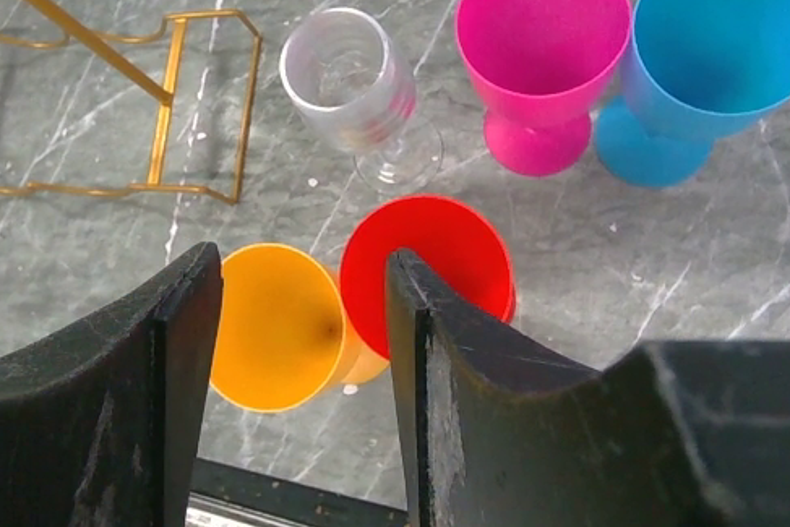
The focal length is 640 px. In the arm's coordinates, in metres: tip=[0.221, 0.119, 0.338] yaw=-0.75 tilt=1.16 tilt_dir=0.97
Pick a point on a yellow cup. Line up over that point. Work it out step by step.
Yellow cup: pixel (291, 344)
Spot straight below the gripper: (466, 317)
Offset right in the picture ~ -0.099 m
Offset up in the picture ~ -0.020 m
Picture right, in the arm's axes = (cos(yaw), sin(yaw)) = (cos(-0.75), sin(-0.75)) = (0.732, -0.682)
Picture up, in the arm's axes = (-sin(yaw), cos(yaw)) = (0.682, 0.732)
Move = offset right * picture right + offset up * picture up = -0.099 * (0.732, -0.682) + (-0.020) * (0.682, 0.732) = (-0.086, 0.053) m
Goal = tip + move = (0.221, 0.119) + (-0.086, 0.053) = (0.135, 0.172) m
Length of the move = sqrt((-0.086)**2 + 0.053**2) = 0.101 m
Already lined up (within 0.02 m)? 0.101 >= 0.02, so no
